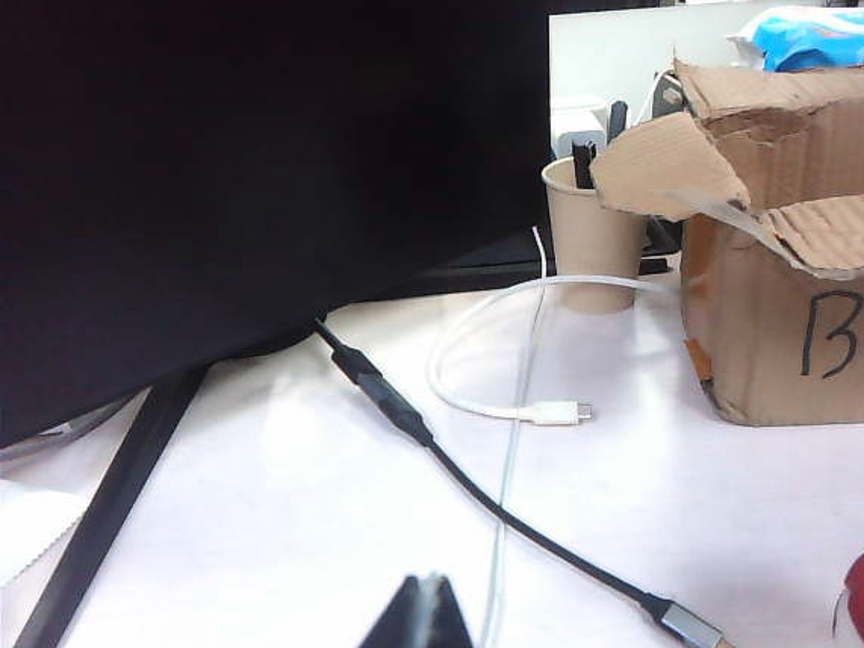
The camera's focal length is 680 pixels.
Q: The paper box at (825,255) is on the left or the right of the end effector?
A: Confirmed: right.
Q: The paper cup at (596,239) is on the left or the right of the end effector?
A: Confirmed: right.
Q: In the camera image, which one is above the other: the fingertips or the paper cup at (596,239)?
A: In the camera image, the paper cup at (596,239) is above the fingertips.
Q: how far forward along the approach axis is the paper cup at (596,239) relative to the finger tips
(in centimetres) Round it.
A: 36 cm forward.
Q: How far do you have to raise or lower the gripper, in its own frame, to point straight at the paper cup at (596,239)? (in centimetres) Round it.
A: Move the gripper 9 cm down.
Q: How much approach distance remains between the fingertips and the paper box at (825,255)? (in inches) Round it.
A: It's 6 in.
